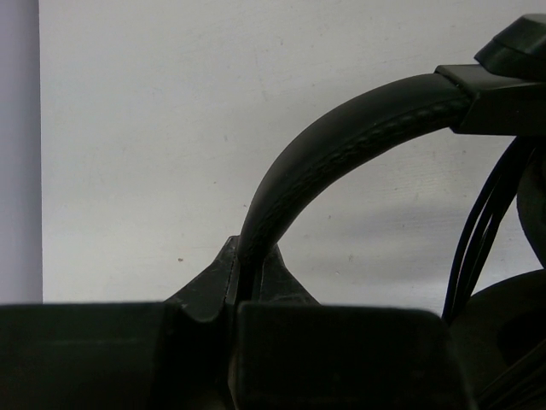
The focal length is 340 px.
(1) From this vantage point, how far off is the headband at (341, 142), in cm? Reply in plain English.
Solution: The z-distance from the camera to the headband at (341, 142) is 8.9 cm.
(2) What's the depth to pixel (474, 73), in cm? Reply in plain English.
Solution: The camera sees pixel (474, 73) at a depth of 8.5 cm.
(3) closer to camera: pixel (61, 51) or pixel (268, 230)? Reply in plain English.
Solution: Of pixel (268, 230) and pixel (61, 51), the one nearer the lens is pixel (268, 230).
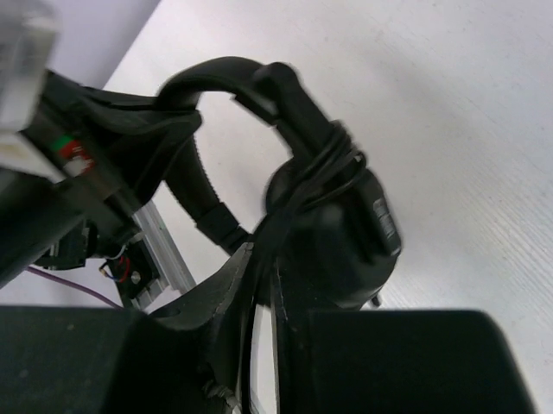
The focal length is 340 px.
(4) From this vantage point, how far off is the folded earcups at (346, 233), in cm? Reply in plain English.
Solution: The z-distance from the camera to the folded earcups at (346, 233) is 17.4 cm.
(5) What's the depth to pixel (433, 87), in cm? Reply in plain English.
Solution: The camera sees pixel (433, 87) at a depth of 33.8 cm.
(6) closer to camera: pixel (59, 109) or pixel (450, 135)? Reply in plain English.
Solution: Of pixel (450, 135) and pixel (59, 109), the one nearer the lens is pixel (59, 109).
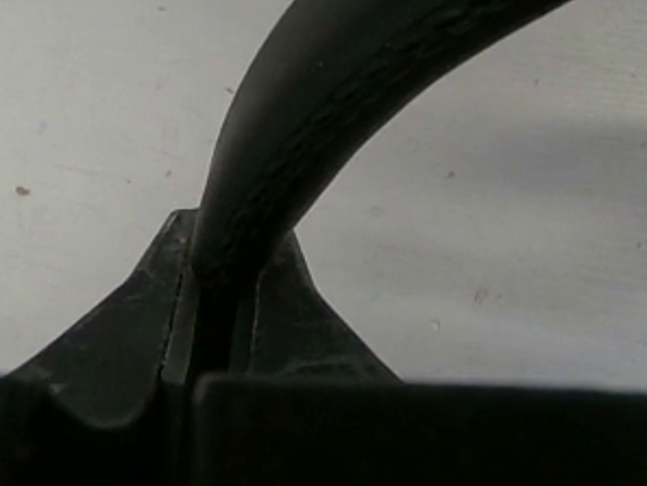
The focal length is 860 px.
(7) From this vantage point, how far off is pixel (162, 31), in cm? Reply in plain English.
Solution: The z-distance from the camera to pixel (162, 31) is 35.0 cm.
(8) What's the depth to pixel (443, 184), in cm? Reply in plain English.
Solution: The camera sees pixel (443, 184) at a depth of 32.4 cm.
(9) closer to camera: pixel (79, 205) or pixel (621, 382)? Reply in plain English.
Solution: Of pixel (621, 382) and pixel (79, 205), the one nearer the lens is pixel (621, 382).
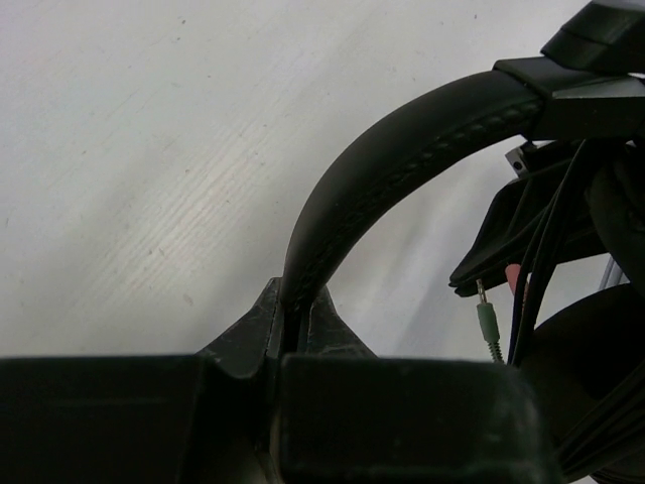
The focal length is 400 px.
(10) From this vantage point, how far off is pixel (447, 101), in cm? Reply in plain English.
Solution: The z-distance from the camera to pixel (447, 101) is 9.6 cm.
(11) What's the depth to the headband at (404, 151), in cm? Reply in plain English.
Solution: The camera sees the headband at (404, 151) at a depth of 9.4 cm.
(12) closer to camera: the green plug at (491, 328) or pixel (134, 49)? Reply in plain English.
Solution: Of pixel (134, 49) and the green plug at (491, 328), the one nearer the lens is the green plug at (491, 328).
